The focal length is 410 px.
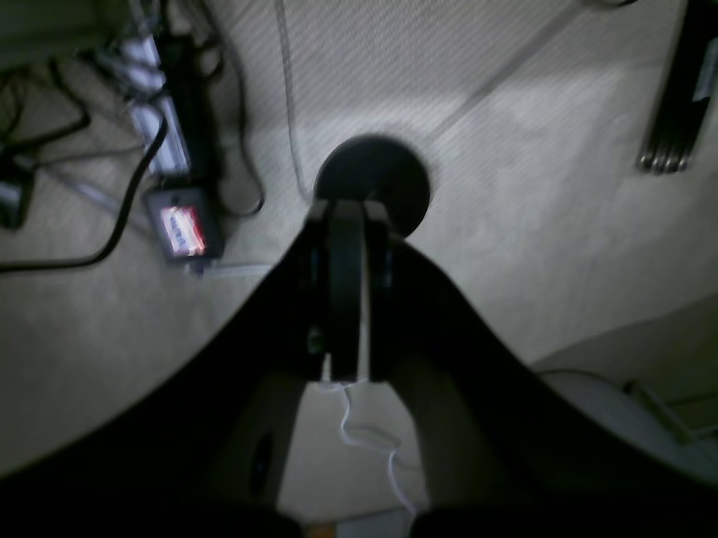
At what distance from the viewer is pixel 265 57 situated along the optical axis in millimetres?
321

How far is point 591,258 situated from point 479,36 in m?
0.29

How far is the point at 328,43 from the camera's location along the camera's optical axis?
32.2 cm

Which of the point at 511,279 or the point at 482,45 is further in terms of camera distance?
the point at 511,279

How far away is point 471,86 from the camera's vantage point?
356mm

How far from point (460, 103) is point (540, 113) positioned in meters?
0.08

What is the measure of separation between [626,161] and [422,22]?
25.7 cm

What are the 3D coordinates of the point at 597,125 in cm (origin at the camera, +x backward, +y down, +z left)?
(-39.3, -13.8, -22.8)

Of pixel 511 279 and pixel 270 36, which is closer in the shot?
pixel 270 36

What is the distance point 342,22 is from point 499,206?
226 millimetres

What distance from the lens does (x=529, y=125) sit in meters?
0.38

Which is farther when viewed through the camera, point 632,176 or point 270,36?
point 632,176

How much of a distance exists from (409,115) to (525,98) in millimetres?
106

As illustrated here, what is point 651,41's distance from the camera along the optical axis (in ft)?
1.18

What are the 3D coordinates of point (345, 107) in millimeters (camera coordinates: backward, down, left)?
(-350, -138, 11)

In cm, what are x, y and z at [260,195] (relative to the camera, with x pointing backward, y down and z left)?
(-38.2, -6.9, 9.2)

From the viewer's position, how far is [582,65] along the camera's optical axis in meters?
0.36

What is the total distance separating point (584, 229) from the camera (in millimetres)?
455

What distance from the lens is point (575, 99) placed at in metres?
0.38

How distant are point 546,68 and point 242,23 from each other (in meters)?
0.26

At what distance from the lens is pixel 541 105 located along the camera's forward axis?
374 millimetres
